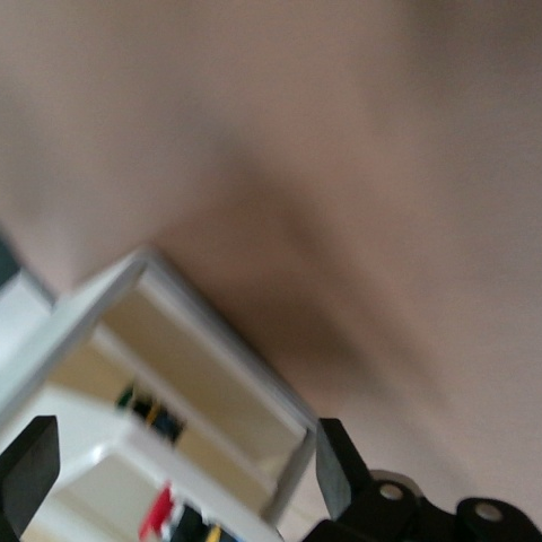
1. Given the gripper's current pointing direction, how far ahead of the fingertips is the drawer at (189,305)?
26.0 centimeters
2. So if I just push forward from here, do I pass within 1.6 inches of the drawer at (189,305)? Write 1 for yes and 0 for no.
1
